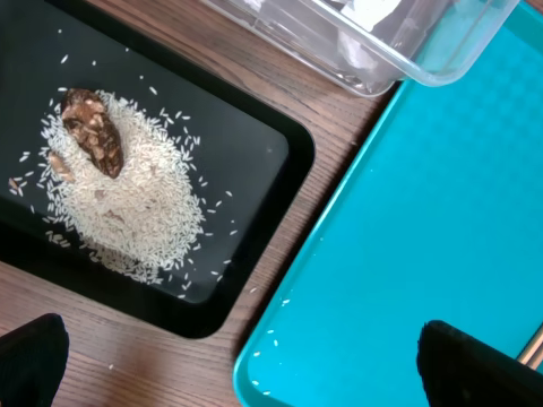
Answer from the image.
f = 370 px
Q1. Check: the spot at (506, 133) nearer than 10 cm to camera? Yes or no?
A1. no

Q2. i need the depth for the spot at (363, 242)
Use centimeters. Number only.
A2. 33.4

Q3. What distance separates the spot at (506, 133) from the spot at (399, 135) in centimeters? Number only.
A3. 9.9

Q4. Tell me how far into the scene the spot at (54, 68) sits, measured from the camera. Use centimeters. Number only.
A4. 25.7

